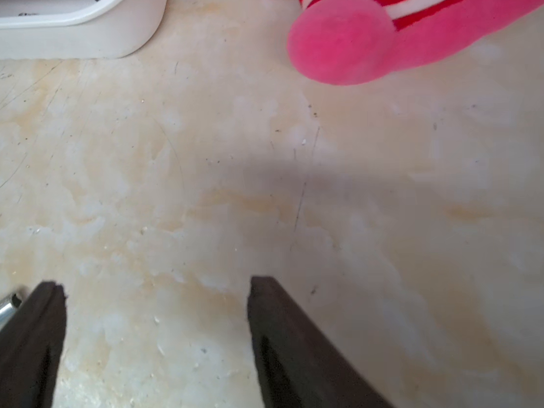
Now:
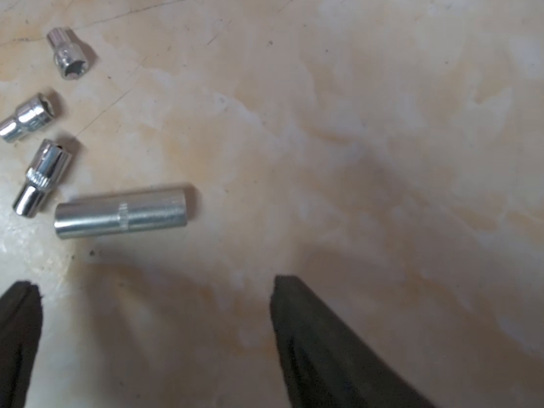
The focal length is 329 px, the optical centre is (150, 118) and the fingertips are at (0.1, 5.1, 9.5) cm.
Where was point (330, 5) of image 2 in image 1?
[70, 149]
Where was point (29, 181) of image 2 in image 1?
out of view
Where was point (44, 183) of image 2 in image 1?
out of view
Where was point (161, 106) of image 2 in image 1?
[2, 248]
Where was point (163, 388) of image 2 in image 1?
out of view
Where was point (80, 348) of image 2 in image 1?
out of view
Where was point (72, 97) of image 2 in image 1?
out of view
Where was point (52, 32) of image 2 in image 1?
out of view
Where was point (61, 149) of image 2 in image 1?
out of view
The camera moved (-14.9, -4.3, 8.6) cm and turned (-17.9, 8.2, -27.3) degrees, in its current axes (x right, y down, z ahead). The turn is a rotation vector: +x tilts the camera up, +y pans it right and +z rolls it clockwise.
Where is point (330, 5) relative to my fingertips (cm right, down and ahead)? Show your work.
In image 1: (70, 149)
Lens distortion: small
Without the rotation = (70, 149) rotated by (17.9, -8.2, 27.3) degrees = (35, -9)
Shift in x = 35 − 330 = -295 px
Pixels from centre = 35 − 150 = -115 px
Depth = (focal length × move right − pixels from centre × move ahead) ÷ shift = (329 × (-14.9) − (-115) × 8.6) ÷ (-295) = (-4902.1 − (-989)) ÷ (-295) = -3913.1 ÷ (-295) = 13.3 cm
Right of the camera ≈ 7.3 cm
Down from the camera ≈ -4.2 cm
From the fingertips = (right, down, depth) − fingertips = (7.3, -4.2, 13.3) − (0.1, 5.1, 9.5) = (7.2, -9.3, 3.8) cm
Between the fingers? no
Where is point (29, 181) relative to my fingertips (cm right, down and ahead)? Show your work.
In image 1: out of view, so can't triangulate
Estimated depth ≈ 11.8 cm
Right of the camera ≈ -4.4 cm
Down from the camera ≈ 2.1 cm
From the fingertips = (right, down, depth) − fingertips = (-4.4, 2.1, 11.8) − (0.1, 5.1, 9.5) = (-4.5, -3.0, 2.3) cm
Between the fingers? no
